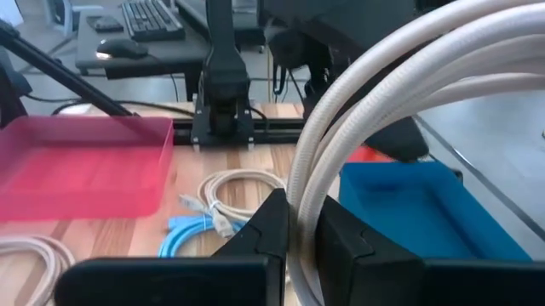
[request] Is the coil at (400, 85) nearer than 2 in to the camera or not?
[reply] No.
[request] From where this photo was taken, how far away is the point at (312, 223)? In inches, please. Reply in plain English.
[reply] Along the camera's viewing axis, the point at (312, 223) is 3 in out.
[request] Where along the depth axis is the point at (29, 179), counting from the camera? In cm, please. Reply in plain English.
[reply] The depth of the point at (29, 179) is 44 cm.
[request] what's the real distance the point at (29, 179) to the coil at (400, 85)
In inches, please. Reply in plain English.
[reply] A string stretched from the point at (29, 179) to the coil at (400, 85) would measure 22 in.
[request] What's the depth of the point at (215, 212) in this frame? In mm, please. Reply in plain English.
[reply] The camera is separated from the point at (215, 212) by 382 mm.
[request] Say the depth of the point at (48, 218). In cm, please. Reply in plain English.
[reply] The point at (48, 218) lies at roughly 39 cm from the camera.
